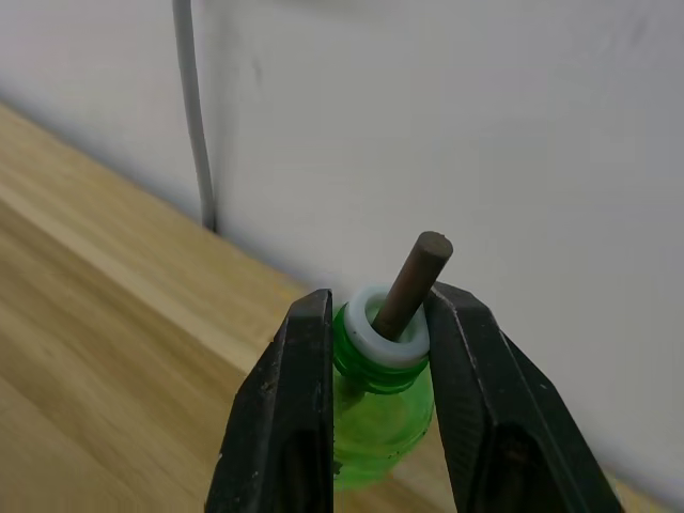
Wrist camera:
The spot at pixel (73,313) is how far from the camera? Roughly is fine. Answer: Roughly 19 centimeters.
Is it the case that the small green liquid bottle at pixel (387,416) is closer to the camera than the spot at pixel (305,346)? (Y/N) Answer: N.
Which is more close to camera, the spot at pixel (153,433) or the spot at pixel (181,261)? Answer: The spot at pixel (153,433).
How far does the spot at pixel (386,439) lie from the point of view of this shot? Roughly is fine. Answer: Roughly 10 centimeters.
